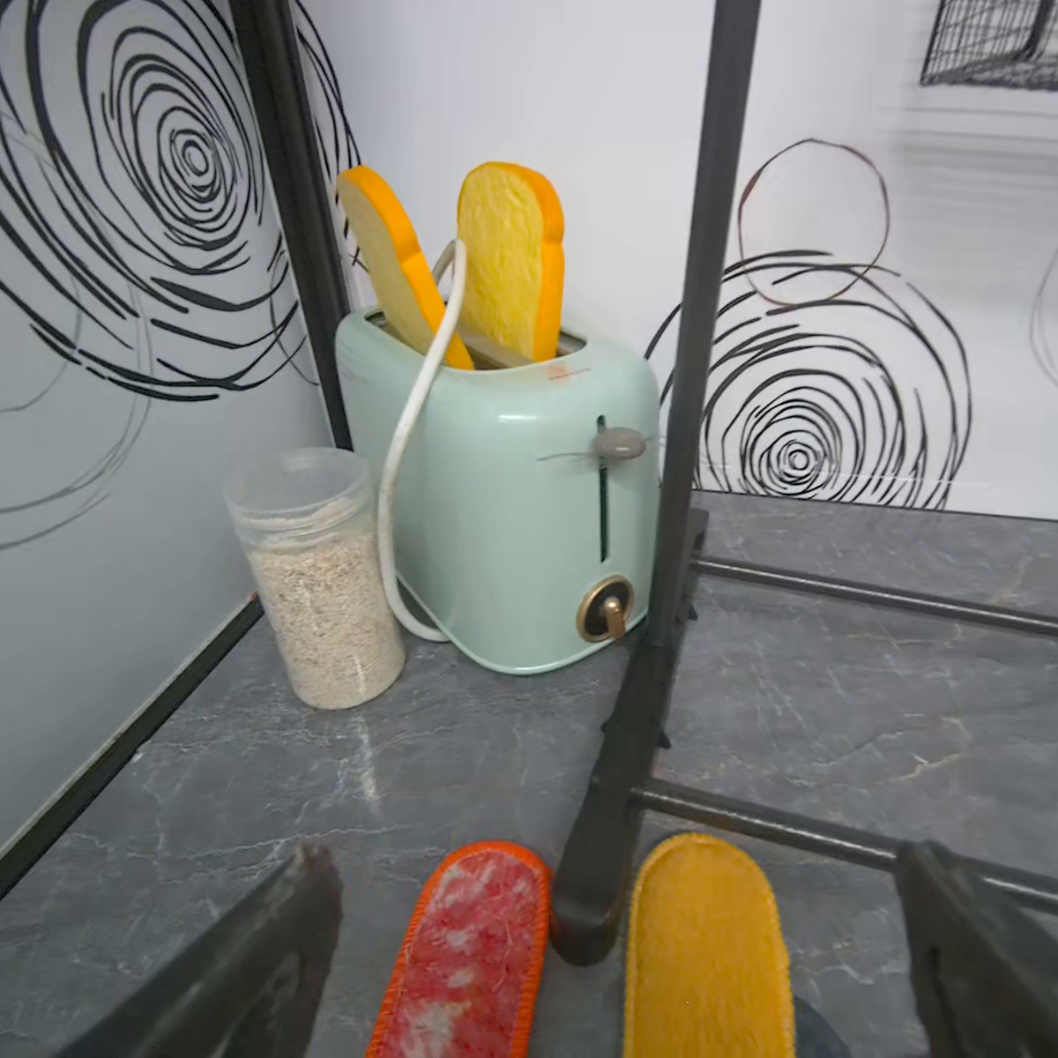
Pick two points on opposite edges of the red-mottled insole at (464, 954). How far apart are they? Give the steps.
True size ≈ 5.6 cm
Endpoints: (403, 943), (542, 969)
Apparent size = √((542 - 403)² + (969 - 943)²) = 141 px
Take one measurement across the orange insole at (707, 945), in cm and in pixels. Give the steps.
True size ≈ 6.3 cm
Endpoints: (627, 945), (785, 945)
Apparent size = 785 - 627 = 158 px
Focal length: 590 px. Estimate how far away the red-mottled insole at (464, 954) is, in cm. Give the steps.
Depth = focal length · true size / apparent size = 590 · 5.6 / 141 = 23.4 cm
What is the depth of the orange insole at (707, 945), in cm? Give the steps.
Depth = focal length · true size / apparent size = 590 · 6.3 / 158 = 23.5 cm
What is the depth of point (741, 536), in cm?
48.9
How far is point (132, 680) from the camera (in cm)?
38.0
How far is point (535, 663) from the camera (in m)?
0.328
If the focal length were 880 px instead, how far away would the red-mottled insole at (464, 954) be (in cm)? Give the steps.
Depth = focal length · true size / apparent size = 880 · 5.6 / 141 = 35.0 cm
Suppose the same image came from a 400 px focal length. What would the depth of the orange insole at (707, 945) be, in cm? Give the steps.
Depth = focal length · true size / apparent size = 400 · 6.3 / 158 = 15.9 cm
